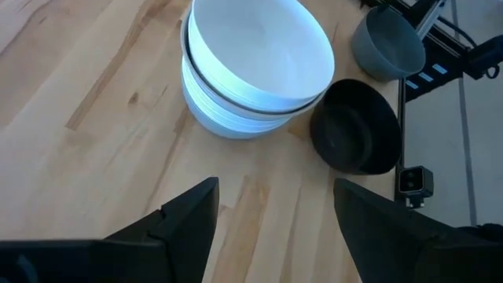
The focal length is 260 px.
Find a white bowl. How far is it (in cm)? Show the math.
Position in the image: (262, 53)
Edge pixels: (192, 56), (333, 56)
Apparent span = 333 - 192 = 141 px
Real span ~ 15.2 cm
Depth = focal length * real span / apparent span = 260 * 15.2 / 141 = 28.0 cm
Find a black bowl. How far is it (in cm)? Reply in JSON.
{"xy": [355, 126], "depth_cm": 47.3}
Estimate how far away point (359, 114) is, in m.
0.47
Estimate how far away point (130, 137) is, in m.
0.32
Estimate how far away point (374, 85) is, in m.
0.54
